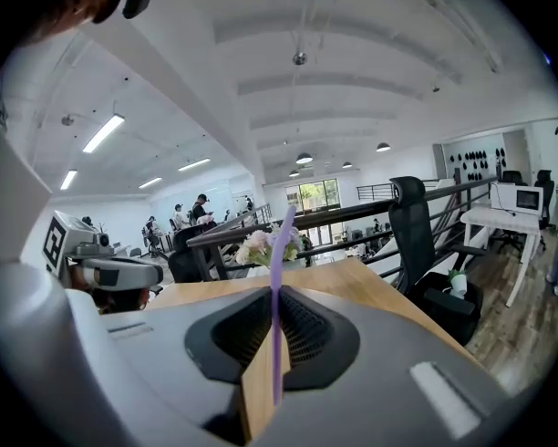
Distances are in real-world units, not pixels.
The spot at <267, 119> lies at a distance from the spot at <354, 300> of about 496 cm.
The spot at <227, 273> lies at a distance from the spot at <267, 134> of about 525 cm.
The spot at <388, 139> lies at a distance from the spot at <245, 198> of about 688 cm.
